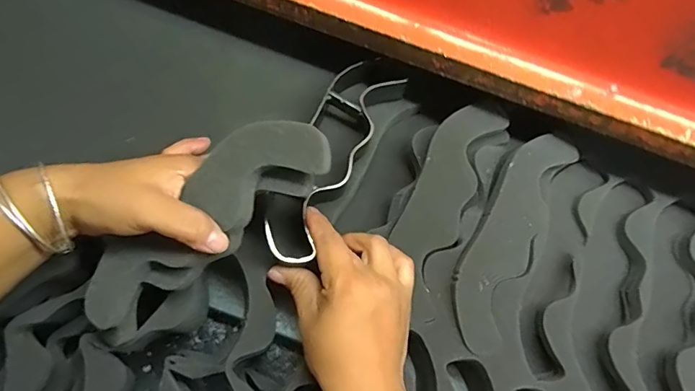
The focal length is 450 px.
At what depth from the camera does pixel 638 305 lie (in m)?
0.38

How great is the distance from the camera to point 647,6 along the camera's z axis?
0.966 feet

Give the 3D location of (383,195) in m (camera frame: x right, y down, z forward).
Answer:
(0.035, 0.000, 0.445)

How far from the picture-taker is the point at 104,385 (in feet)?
1.08

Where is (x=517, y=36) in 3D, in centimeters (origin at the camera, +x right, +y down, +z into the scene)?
(13.1, -12.2, 34.7)

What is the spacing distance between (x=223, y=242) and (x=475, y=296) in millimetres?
198

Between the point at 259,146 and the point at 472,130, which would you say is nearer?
the point at 259,146

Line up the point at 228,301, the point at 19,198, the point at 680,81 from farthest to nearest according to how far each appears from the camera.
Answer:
the point at 228,301
the point at 680,81
the point at 19,198

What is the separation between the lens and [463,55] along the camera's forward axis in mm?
360

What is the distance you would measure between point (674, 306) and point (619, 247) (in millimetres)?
65

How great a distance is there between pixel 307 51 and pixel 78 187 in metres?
0.31

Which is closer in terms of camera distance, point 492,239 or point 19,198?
point 19,198

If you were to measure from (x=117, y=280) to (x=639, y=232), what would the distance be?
1.424ft

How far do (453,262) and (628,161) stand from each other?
20.7 cm

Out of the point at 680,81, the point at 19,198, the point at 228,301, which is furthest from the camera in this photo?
the point at 228,301

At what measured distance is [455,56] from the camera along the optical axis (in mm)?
361

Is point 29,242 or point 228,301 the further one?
point 228,301

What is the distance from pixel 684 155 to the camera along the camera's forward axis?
36.1cm

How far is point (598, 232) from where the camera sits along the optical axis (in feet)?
1.33

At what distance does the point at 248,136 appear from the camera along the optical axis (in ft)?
0.96

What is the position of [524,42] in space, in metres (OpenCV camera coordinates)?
(0.137, -0.119, 0.349)

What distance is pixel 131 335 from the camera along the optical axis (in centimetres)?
33.2

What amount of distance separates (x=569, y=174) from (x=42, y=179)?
0.42 meters
